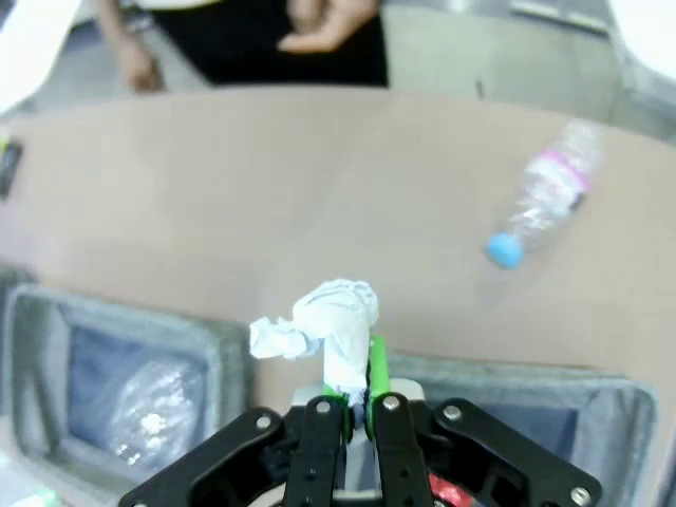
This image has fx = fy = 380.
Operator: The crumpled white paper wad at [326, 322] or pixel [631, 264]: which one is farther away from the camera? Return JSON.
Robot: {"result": "pixel [631, 264]"}
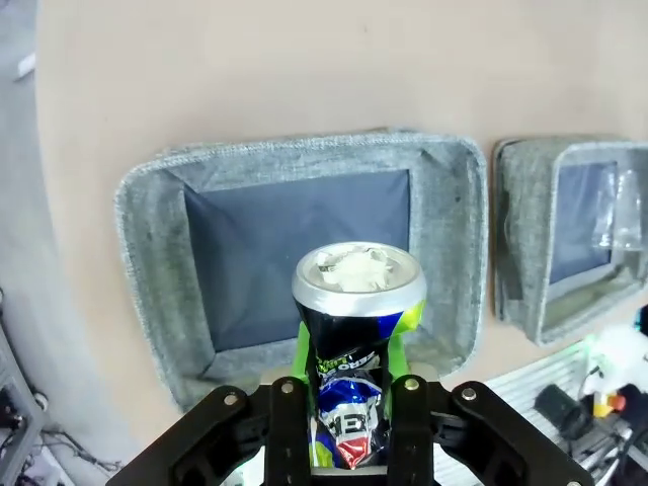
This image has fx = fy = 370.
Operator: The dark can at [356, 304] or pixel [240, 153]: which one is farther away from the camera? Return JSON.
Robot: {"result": "pixel [240, 153]"}
